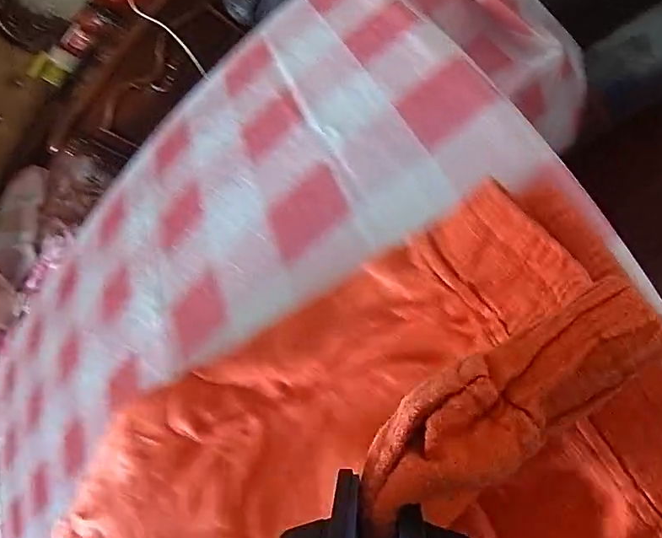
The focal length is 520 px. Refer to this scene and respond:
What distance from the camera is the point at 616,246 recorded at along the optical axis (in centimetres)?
19.9

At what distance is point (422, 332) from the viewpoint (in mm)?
229

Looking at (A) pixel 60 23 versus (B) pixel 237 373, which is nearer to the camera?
(B) pixel 237 373

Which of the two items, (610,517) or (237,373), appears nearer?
(610,517)

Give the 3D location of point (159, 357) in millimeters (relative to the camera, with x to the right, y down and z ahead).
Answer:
(-132, 63, 382)

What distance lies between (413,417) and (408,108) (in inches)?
9.56

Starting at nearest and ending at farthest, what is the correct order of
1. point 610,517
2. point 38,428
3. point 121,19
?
point 610,517
point 38,428
point 121,19

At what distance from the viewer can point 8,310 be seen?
1166mm

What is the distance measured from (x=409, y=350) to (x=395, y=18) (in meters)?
0.257

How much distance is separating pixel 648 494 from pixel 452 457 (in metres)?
0.100

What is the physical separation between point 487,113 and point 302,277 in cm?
14.2

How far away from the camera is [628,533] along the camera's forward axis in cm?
14.1

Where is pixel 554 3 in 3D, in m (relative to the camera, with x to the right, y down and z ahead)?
(0.254, -0.333, 0.532)

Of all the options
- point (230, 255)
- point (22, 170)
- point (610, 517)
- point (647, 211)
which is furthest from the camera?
point (22, 170)

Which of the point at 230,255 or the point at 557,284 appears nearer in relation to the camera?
the point at 557,284

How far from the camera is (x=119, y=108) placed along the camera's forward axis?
3.451 ft

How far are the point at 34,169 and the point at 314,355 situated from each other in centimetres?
147.1

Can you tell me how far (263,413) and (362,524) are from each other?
17.5 cm

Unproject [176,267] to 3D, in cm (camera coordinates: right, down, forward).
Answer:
(-12.4, -0.4, 41.0)

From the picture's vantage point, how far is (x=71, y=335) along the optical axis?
0.524m

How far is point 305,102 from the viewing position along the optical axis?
0.379 metres

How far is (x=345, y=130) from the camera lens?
0.337 meters

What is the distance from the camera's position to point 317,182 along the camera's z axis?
334 millimetres
